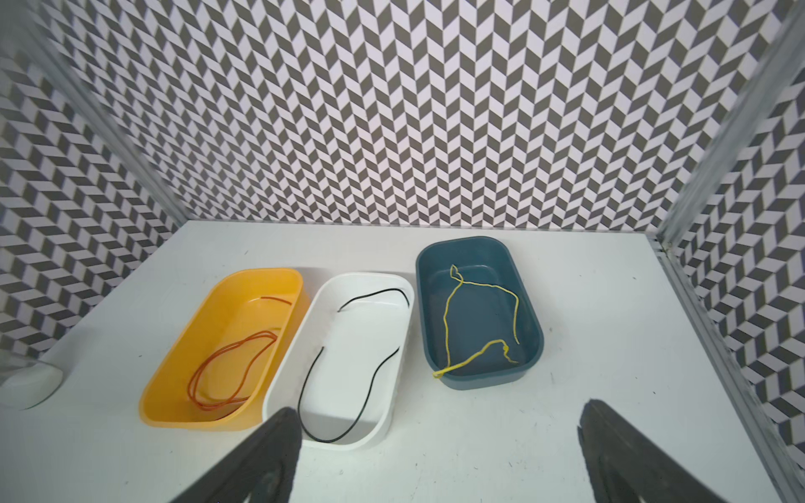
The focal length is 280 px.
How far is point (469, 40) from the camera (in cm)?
41.9
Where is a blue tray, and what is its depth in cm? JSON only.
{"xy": [540, 340], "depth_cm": 40.2}
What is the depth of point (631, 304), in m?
0.483
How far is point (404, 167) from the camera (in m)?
0.572
